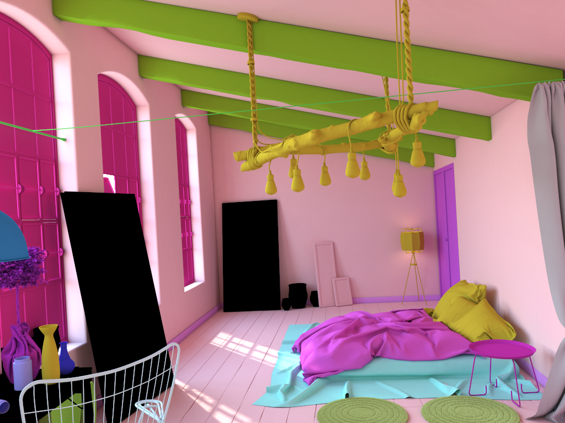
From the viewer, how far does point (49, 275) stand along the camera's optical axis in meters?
4.65

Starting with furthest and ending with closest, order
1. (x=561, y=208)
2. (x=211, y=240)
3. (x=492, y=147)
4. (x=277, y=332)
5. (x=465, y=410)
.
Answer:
(x=211, y=240) → (x=277, y=332) → (x=492, y=147) → (x=465, y=410) → (x=561, y=208)

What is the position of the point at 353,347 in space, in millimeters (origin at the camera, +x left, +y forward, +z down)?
(-795, 5444, 1456)

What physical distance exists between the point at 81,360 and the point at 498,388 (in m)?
4.11

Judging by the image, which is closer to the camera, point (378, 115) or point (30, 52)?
point (378, 115)

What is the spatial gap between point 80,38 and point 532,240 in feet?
16.7

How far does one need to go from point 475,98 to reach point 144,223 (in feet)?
15.0

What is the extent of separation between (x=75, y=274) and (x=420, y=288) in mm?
6944

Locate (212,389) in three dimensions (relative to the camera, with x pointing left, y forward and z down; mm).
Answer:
(769, 5349, 1884)

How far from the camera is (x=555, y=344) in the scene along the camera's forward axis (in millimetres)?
4577

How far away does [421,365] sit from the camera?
5.30 m

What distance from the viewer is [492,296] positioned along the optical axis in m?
6.40

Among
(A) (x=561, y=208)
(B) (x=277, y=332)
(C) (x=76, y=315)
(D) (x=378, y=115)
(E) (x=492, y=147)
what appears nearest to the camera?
(D) (x=378, y=115)

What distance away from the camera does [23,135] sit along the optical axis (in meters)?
4.38

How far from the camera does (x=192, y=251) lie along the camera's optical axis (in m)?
9.20

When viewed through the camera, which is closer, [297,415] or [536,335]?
[297,415]

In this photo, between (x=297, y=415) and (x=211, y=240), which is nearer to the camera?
(x=297, y=415)

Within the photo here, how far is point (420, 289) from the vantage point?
978cm

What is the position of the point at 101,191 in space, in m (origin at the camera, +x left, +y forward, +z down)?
(1.97, 5.32, -0.27)

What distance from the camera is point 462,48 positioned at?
4.08 metres

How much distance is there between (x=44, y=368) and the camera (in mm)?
3220

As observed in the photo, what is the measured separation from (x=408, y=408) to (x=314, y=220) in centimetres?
577

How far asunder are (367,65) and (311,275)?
630 cm
